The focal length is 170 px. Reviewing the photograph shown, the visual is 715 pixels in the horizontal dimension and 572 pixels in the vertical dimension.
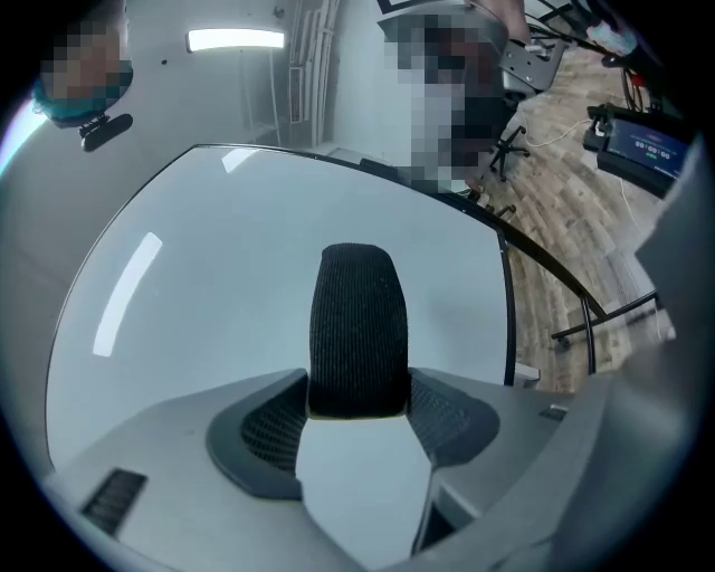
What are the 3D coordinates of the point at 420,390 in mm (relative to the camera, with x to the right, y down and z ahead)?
(38, 62, 86)

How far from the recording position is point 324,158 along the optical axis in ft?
0.901

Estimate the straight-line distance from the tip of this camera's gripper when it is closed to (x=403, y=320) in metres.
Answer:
0.038

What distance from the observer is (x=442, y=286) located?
7.27 inches

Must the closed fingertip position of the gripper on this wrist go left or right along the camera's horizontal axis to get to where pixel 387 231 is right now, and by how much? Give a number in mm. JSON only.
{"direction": "right", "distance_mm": 31}

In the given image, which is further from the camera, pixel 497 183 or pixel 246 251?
pixel 497 183

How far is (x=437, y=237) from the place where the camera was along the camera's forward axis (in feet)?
0.719

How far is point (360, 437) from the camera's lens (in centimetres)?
10.9

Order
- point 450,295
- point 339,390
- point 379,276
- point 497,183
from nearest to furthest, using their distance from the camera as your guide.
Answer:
point 339,390 → point 379,276 → point 450,295 → point 497,183

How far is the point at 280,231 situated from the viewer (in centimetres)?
18.3

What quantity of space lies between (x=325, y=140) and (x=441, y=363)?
392.7cm

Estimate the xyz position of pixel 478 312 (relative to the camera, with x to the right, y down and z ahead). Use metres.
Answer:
(0.149, 0.034, 0.178)

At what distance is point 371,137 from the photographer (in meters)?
2.403

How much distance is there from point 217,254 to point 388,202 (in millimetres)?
236

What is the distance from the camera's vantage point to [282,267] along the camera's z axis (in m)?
0.164

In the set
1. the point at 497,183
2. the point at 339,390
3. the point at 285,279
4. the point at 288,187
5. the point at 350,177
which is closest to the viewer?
the point at 339,390

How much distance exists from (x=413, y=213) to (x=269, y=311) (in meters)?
0.228

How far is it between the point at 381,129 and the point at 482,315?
3.376 metres

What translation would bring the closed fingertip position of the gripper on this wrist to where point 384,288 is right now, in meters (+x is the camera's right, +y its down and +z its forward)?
(0.012, -0.051, 0.006)

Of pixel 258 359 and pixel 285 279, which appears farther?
pixel 285 279

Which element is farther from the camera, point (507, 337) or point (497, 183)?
point (497, 183)

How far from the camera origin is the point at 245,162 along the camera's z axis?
0.245m

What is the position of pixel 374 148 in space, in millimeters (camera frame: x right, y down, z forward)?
(326, -2452, 2522)

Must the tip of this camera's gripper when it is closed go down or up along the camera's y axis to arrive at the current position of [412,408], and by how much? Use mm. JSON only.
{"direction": "down", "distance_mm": 26}

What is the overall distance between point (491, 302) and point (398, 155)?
3296mm

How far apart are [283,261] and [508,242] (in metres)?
0.384

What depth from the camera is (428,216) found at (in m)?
0.237
